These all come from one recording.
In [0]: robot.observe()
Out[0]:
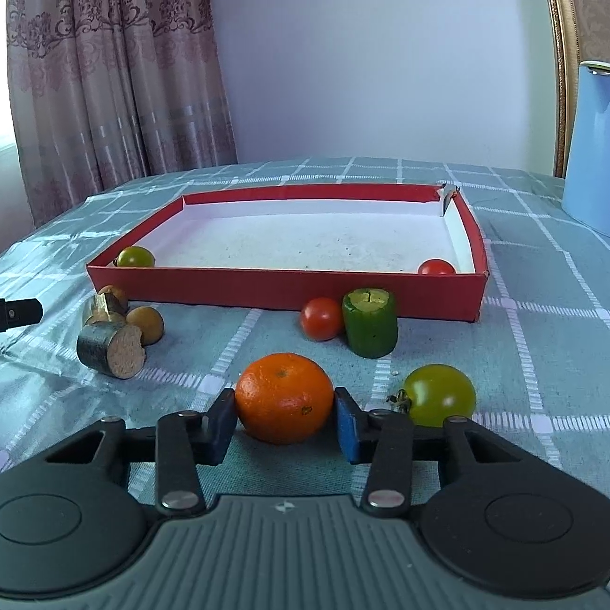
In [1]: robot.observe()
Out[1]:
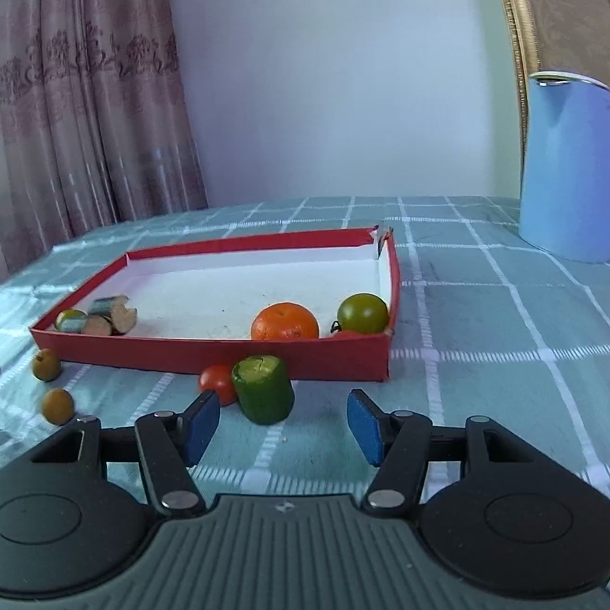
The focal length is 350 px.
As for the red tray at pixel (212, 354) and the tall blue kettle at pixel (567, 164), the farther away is the tall blue kettle.
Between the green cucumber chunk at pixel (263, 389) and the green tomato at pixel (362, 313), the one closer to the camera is the green cucumber chunk.
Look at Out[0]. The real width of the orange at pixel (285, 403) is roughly 37 mm.
